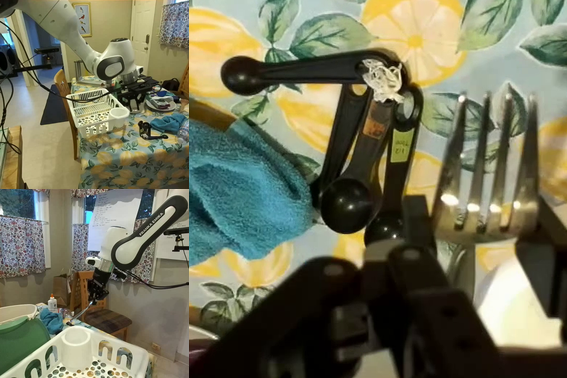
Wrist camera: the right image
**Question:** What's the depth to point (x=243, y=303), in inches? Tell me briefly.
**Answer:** Approximately 20.3 inches.

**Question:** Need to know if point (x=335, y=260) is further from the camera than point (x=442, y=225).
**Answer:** No.

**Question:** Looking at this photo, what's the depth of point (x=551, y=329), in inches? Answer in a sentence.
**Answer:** Point (x=551, y=329) sits about 12.7 inches away.

